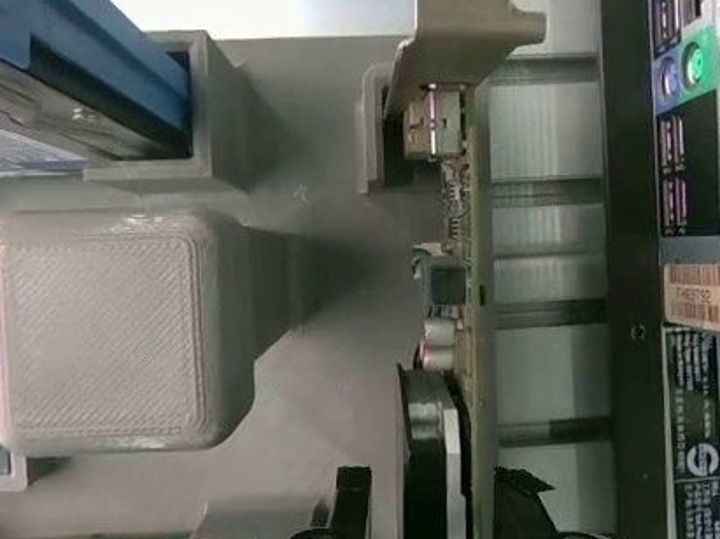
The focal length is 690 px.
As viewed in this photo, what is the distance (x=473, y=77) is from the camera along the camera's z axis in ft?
0.425

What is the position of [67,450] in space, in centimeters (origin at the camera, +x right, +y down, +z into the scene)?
(-3.4, 2.1, 8.2)

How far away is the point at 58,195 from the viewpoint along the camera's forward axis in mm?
220

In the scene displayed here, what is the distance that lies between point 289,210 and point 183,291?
0.142 metres

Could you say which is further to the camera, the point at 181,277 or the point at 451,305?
the point at 451,305

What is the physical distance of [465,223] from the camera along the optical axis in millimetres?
145

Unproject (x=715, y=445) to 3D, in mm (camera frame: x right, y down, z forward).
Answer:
(111, 55, 206)

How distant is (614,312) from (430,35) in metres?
0.136

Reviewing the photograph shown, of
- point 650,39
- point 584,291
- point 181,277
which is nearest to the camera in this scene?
point 181,277

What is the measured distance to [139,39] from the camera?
5.86 inches

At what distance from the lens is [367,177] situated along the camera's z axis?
0.603ft

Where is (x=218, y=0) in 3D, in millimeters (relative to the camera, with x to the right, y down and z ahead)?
(-45, -86, 225)

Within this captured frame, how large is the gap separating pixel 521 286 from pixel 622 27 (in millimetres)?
86

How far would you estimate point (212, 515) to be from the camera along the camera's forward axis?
22.1 cm

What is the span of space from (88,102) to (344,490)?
86 mm

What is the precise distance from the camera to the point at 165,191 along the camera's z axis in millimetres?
213

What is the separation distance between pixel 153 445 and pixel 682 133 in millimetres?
165

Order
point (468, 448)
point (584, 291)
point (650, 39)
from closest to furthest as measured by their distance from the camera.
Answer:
point (468, 448)
point (650, 39)
point (584, 291)

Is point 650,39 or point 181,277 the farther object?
point 650,39

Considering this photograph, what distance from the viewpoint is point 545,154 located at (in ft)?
0.729

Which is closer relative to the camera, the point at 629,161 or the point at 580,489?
the point at 629,161

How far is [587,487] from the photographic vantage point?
224mm

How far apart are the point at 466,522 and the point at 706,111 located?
11.9 centimetres
